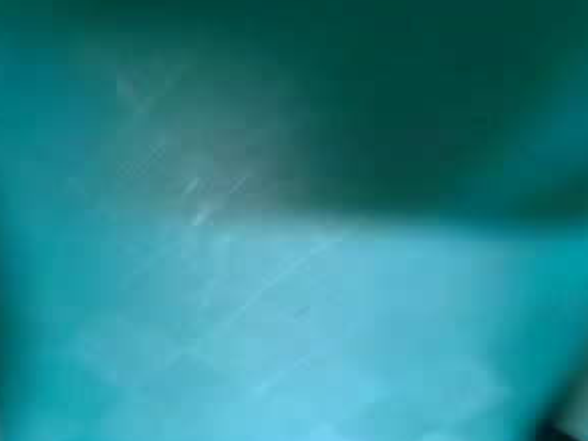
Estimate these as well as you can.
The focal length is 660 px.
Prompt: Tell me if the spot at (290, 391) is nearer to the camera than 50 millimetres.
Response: no

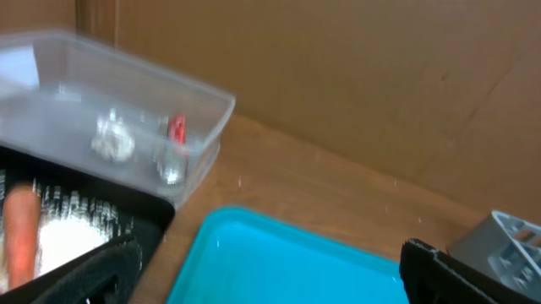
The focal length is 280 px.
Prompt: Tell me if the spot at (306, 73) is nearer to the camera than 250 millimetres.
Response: no

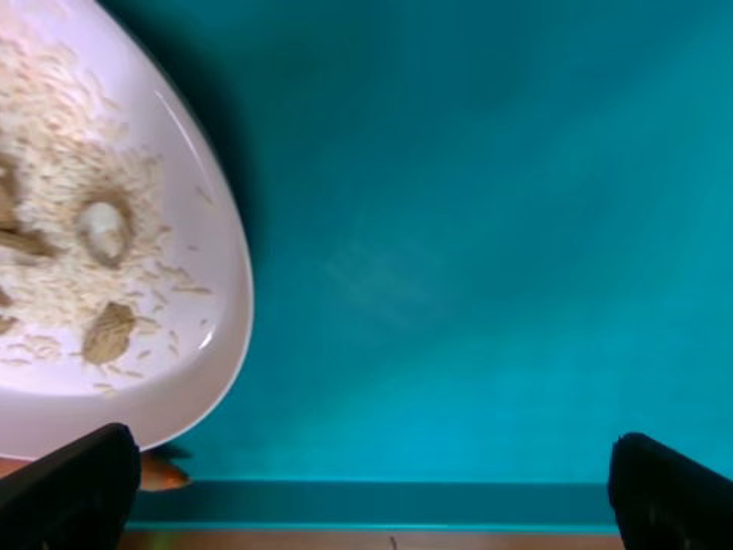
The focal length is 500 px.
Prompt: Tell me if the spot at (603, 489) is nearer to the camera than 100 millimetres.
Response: no

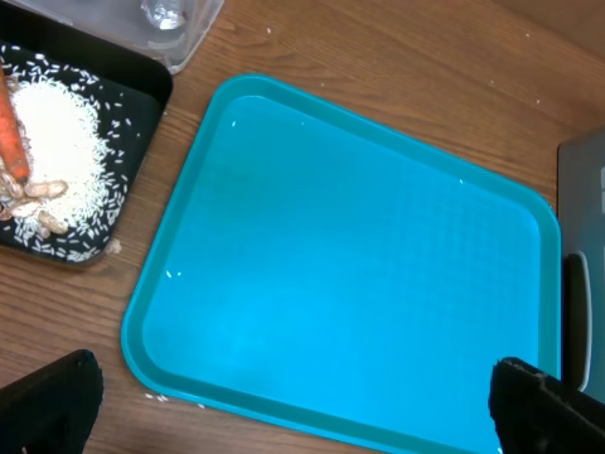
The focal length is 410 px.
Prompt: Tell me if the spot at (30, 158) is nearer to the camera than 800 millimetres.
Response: yes

